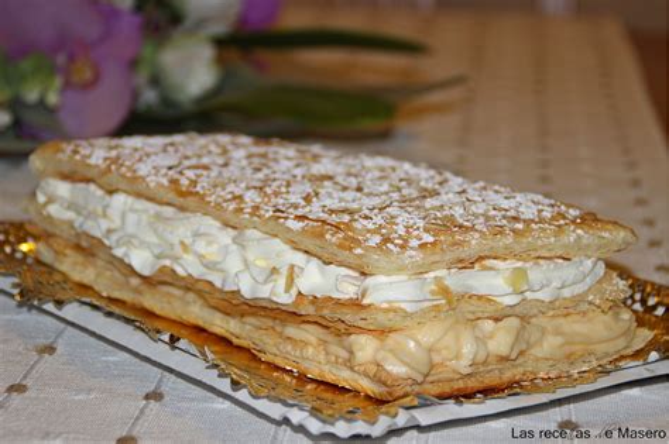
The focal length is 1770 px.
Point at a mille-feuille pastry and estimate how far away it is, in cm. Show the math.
Pixel: (340, 261)
Edges: (35, 198), (649, 333)
Span in pixels = sqrt((649 - 35)**2 + (333 - 198)**2) = 629 px
Actual span ~ 23.3 cm
Distance from the camera = focal length * actual span / span in pixels = 1770 * 23.3 / 629 = 65.6 cm
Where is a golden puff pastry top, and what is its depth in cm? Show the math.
Pixel: (336, 202)
Edges: (35, 155), (628, 244)
Span in pixels = sqrt((628 - 35)**2 + (244 - 155)**2) = 600 px
Actual span ~ 22.7 cm
Distance from the camera = focal length * actual span / span in pixels = 1770 * 22.7 / 600 = 67.0 cm
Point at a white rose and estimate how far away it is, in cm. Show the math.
Pixel: (187, 68)
Edges: (178, 102), (195, 35)
Span in pixels = sqrt((195 - 178)**2 + (102 - 35)**2) = 69 px
Actual span ~ 3.7 cm
Distance from the camera = focal length * actual span / span in pixels = 1770 * 3.7 / 69 = 94.9 cm
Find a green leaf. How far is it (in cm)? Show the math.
Pixel: (281, 103)
Edges: (137, 114), (394, 109)
Span in pixels = sqrt((394 - 137)**2 + (114 - 109)**2) = 257 px
Actual span ~ 13.7 cm
Distance from the camera = focal length * actual span / span in pixels = 1770 * 13.7 / 257 = 94.4 cm
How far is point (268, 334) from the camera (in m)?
0.65
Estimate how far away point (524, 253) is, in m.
0.64
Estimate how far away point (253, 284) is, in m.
0.66
